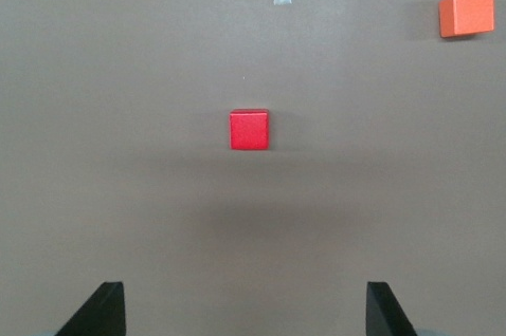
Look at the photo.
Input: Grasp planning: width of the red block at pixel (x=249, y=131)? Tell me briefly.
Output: Roughly 5.1 cm.
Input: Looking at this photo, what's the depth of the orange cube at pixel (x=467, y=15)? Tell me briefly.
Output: 51.0 cm, roughly.
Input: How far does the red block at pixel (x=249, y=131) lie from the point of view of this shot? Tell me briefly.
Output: Close to 53.6 cm.
